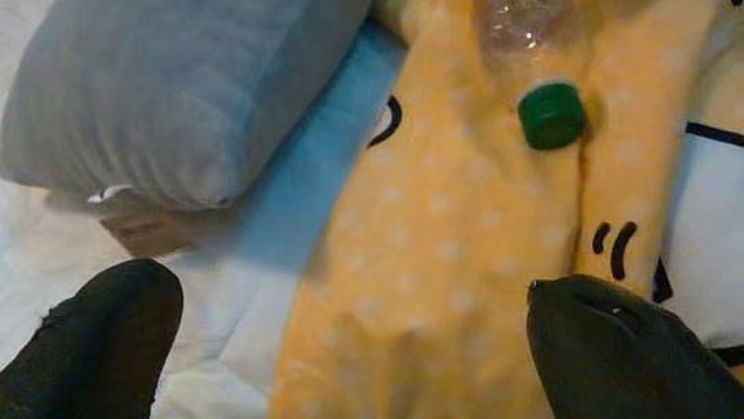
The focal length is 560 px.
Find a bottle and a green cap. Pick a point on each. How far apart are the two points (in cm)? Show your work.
Bottle: pixel (532, 40), depth ≈ 28.9 cm
Green cap: pixel (550, 108), depth ≈ 26.8 cm
Difference across the image ≈ 4.1 cm
Depth difference = 28.9 - 26.8 = 2.1 cm
Distance = √(difference across the image² + depth difference²) = √(4.1² + 2.1²) = 4.6 cm
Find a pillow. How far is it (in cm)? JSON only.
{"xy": [192, 40], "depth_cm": 28.8}
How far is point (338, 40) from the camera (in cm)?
37.5
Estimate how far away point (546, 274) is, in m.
0.260
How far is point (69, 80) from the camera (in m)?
0.306
